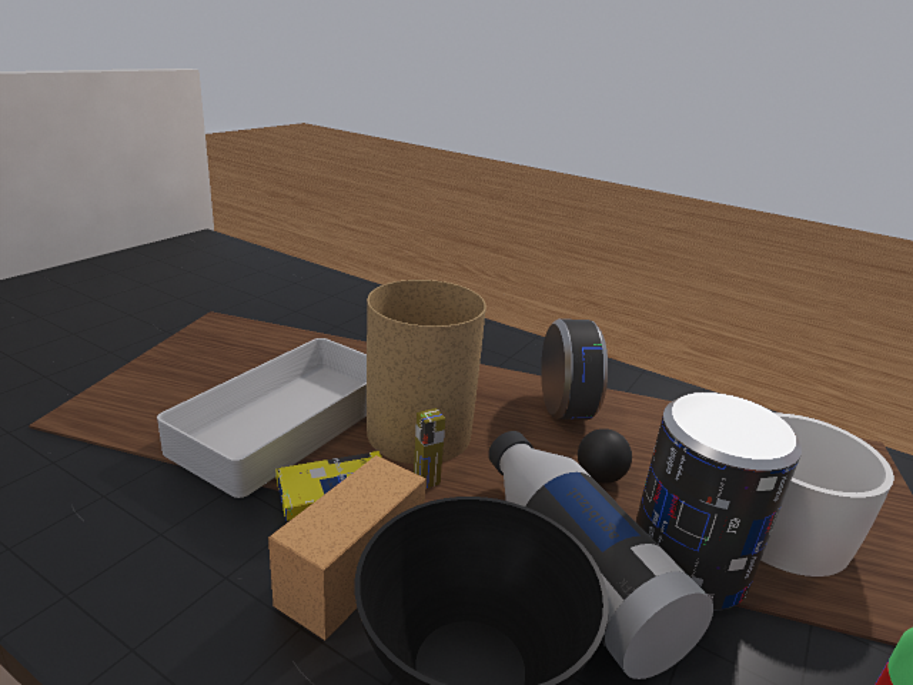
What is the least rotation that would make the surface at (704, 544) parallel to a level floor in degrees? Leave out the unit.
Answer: 90
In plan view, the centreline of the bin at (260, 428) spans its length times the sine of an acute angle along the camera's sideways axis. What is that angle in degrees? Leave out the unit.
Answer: 30
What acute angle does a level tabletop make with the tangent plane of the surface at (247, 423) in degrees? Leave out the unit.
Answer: 0
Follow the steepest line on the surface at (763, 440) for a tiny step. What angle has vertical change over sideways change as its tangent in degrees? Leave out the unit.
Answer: 0
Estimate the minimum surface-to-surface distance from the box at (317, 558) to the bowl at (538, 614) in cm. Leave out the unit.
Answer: 1.5
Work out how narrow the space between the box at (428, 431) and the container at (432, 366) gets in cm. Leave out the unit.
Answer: 1.1
